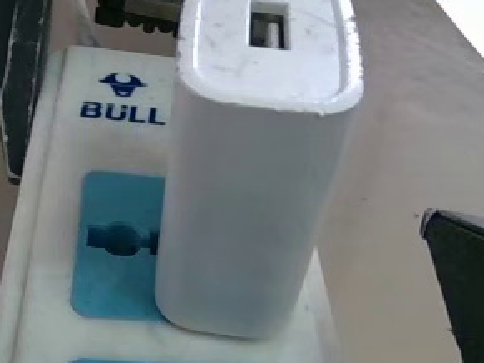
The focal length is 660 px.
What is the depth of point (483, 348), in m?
0.087
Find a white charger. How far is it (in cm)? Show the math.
Position in the image: (260, 140)
Edges: (169, 140), (340, 156)
Apparent size = √((340 − 169)² + (156 − 140)²) = 172 px
True size ≈ 2.2 cm
Distance = focal length × true size ÷ apparent size = 660 × 2.2 ÷ 172 = 8.4 cm
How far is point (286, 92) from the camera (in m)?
0.080
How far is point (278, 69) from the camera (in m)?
0.084
